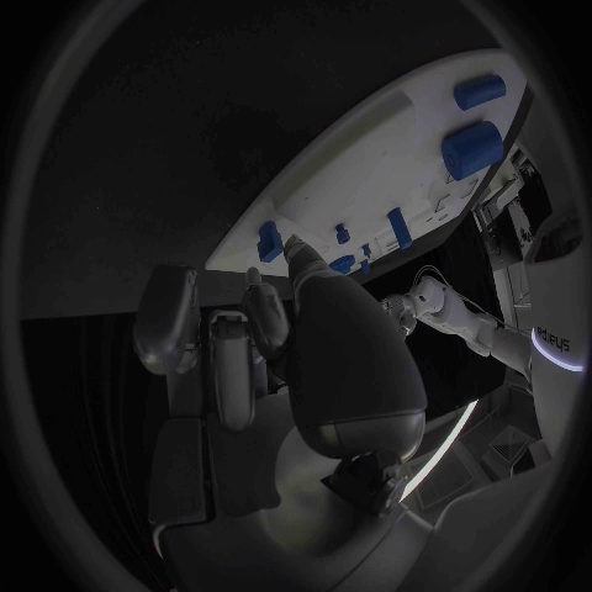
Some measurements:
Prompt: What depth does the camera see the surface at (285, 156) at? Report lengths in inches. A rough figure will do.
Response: 4 inches or so.

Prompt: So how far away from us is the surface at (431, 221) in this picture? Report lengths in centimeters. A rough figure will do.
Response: The depth is 24 centimeters.

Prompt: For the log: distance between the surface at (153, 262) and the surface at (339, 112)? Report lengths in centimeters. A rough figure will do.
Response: Looks like 20 centimeters.

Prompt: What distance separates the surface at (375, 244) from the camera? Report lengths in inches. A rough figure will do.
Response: Roughly 12 inches.

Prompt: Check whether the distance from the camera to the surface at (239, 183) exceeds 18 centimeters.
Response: no

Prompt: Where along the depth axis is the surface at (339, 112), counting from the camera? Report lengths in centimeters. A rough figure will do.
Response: The depth is 8 centimeters.

